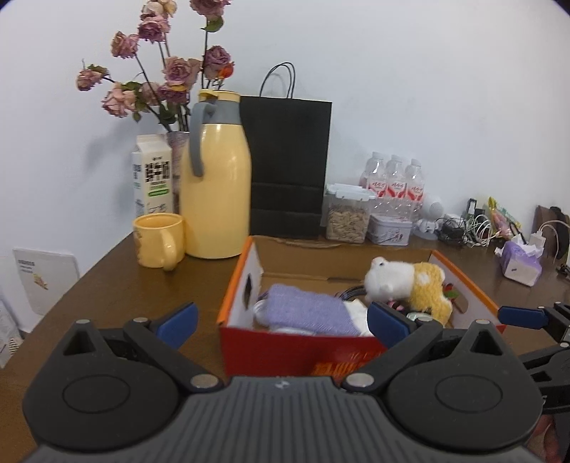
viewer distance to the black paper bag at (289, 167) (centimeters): 59.7
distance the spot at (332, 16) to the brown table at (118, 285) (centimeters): 83.6
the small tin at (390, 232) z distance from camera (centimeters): 63.9
